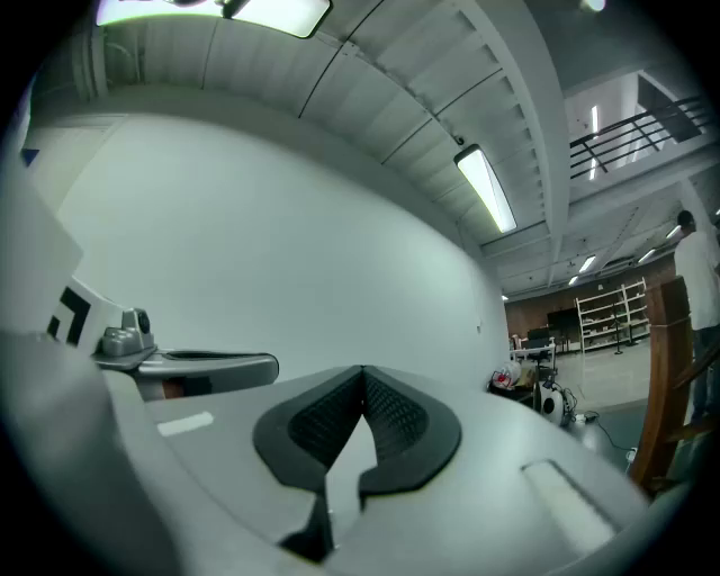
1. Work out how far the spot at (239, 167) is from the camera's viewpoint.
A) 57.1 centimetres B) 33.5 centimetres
A) 57.1 centimetres
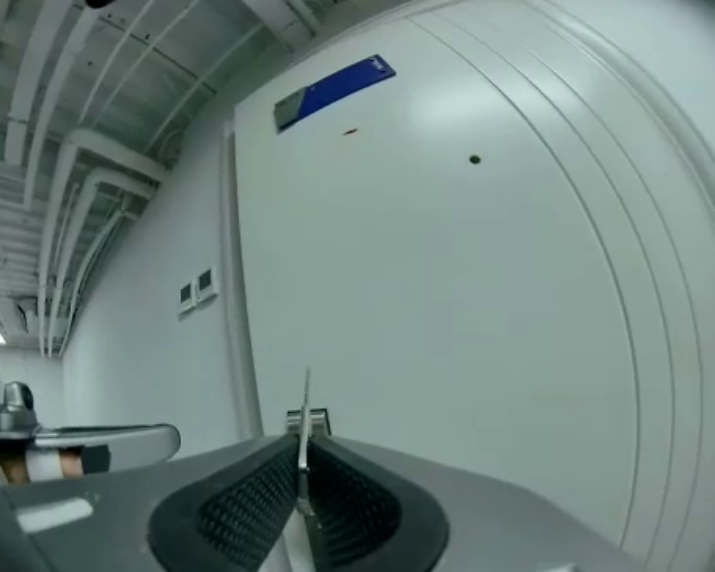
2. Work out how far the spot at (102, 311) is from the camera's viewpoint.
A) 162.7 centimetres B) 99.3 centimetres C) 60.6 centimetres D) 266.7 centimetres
B) 99.3 centimetres
